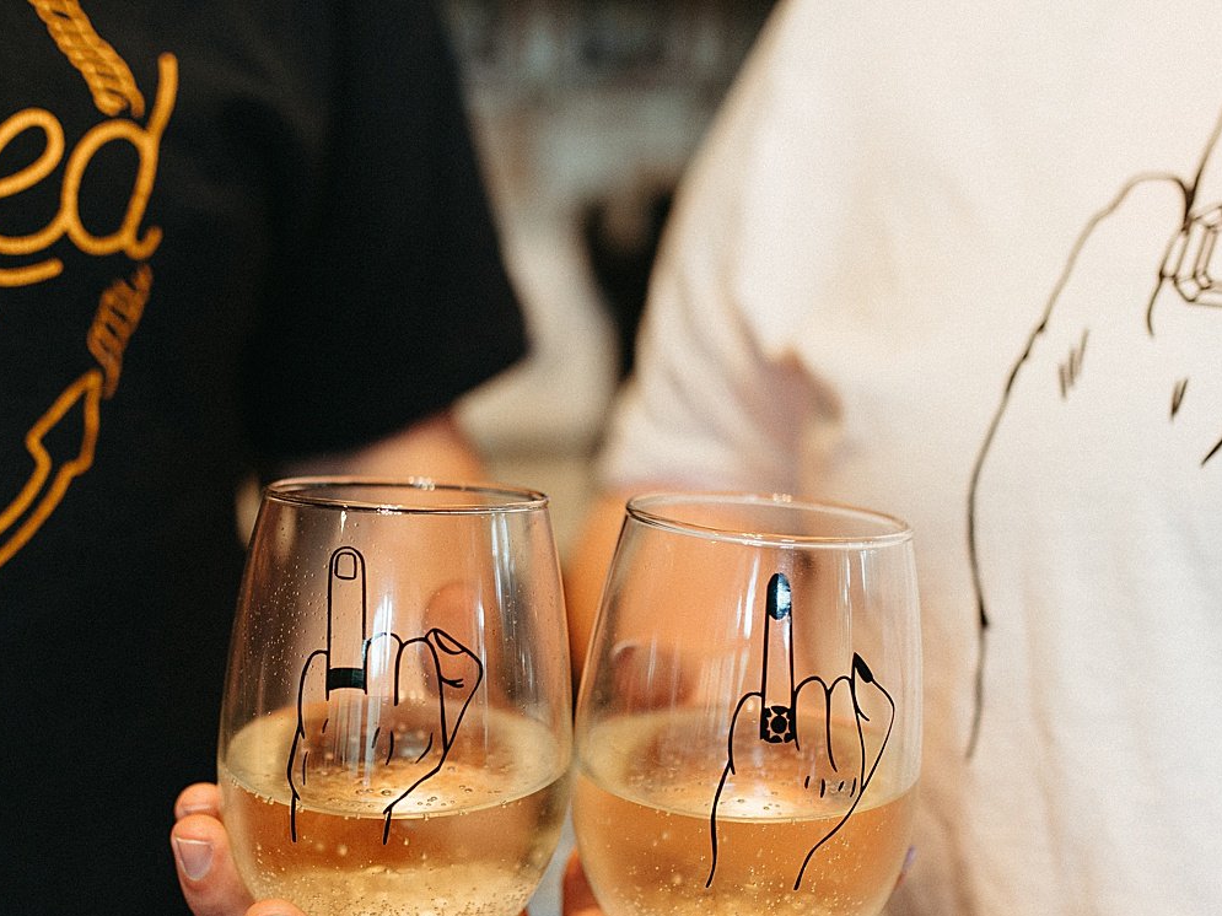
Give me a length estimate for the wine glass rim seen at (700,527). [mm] 71
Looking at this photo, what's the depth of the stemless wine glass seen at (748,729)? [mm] 455
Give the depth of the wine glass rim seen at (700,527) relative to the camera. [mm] 451
